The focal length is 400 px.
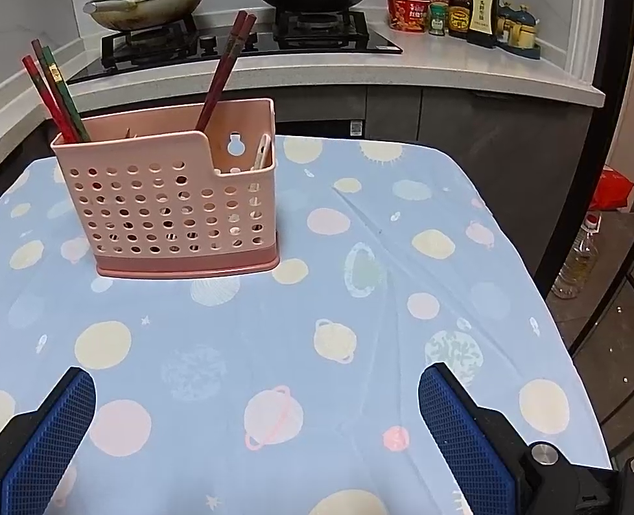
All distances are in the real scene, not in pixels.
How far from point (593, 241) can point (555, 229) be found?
0.33 metres

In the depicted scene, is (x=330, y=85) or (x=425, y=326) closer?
(x=425, y=326)

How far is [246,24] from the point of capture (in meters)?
0.27

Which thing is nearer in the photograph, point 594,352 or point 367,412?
point 367,412

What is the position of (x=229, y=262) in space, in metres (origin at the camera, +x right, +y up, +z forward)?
(-0.080, -0.004, 0.365)

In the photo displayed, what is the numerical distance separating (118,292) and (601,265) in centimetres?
186.5

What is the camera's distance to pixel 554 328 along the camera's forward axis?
1.087 ft

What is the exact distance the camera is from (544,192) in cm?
97.5

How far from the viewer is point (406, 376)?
294 mm

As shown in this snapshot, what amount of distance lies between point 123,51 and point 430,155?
0.79 meters

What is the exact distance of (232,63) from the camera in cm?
28.0

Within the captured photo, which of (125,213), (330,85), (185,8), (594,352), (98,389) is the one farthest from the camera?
(594,352)

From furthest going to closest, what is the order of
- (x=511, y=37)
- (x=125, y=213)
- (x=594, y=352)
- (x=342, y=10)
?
(x=594, y=352), (x=511, y=37), (x=342, y=10), (x=125, y=213)

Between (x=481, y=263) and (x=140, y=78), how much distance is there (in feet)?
2.31

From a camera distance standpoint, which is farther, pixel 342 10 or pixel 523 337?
pixel 342 10

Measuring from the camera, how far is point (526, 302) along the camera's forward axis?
354mm

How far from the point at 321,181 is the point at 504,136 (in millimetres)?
602

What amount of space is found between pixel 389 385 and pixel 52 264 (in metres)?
0.35

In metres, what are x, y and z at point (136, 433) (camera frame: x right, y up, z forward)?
(-0.124, -0.126, 0.244)

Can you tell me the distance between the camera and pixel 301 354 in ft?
1.00

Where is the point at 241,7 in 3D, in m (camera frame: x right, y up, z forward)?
(-0.212, 0.797, 1.084)

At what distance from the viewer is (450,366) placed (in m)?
0.30

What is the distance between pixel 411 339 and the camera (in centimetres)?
32.0
